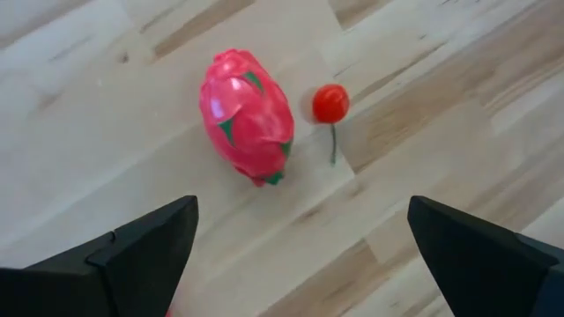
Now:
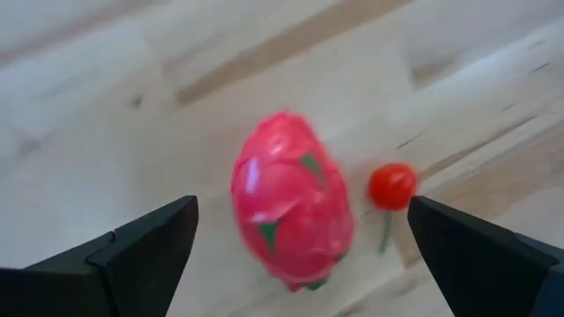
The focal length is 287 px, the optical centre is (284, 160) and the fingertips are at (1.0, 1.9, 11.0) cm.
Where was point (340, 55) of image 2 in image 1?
[277, 6]
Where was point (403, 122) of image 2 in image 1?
[335, 55]
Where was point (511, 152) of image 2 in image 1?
[430, 73]
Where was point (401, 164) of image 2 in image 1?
[334, 84]
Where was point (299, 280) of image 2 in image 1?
[259, 172]
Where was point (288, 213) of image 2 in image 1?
[239, 112]
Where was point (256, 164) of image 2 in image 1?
[213, 82]
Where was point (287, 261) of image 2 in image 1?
[245, 150]
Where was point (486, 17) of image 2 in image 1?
out of view
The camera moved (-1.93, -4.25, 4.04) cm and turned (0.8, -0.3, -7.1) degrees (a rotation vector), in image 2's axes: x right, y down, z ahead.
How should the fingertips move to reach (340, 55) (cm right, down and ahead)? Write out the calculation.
Same point in image 1: (277, 6)
Lens distortion: small
Corrected for the turn = (277, 6) rotated by (-0.8, 0.3, 7.1) degrees = (297, 12)
Disparity in x = 297 - 340 = -43 px
Pixels from centre = 297 - 284 = 13 px
Depth = (focal length × move right - pixels from centre × move ahead) / disparity = (287 × (-1.93) - 13 × 4.04) / (-43) = (-553.91 - 52.52) / (-43) = -606.43 / (-43) = 14.1 cm
Right of the camera = (x - centre x) × depth / focal length = (340 - 284) × 14.1 / 287 = 2.8 cm
Down from the camera = (y - centre y) × depth / focal length = (55 - 160) × 14.1 / 287 = -5.2 cm
Offset = (right, down, depth) - fingertips = (2.8, -5.2, 14.1) - (1.0, 1.9, 11.0) = (1.8, -7.1, 3.1) cm
Between the fingers? no
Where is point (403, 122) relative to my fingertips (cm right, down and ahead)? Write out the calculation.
Same point in image 1: (335, 55)
Lens distortion: small
Corrected for the turn = (335, 55) rotated by (-0.8, 0.3, 7.1) degrees = (349, 67)
Disparity in y = 67 - 122 = -55 px
Pixels from centre = 67 - 160 = -93 px
Depth = (focal length × move down - pixels from centre × move ahead) / disparity = (287 × (-4.25) - (-93) × 4.04) / (-55) = (-1219.75 - (-375.72)) / (-55) = -844.03 / (-55) = 15.3 cm
Right of the camera = (x - centre x) × depth / focal length = (403 - 284) × 15.3 / 287 = 6.3 cm
Down from the camera = (y - centre y) × depth / focal length = (122 - 160) × 15.3 / 287 = -2.0 cm
Offset = (right, down, depth) - fingertips = (6.3, -2.0, 15.3) - (1.0, 1.9, 11.0) = (5.3, -3.9, 4.3) cm
Between the fingers? no
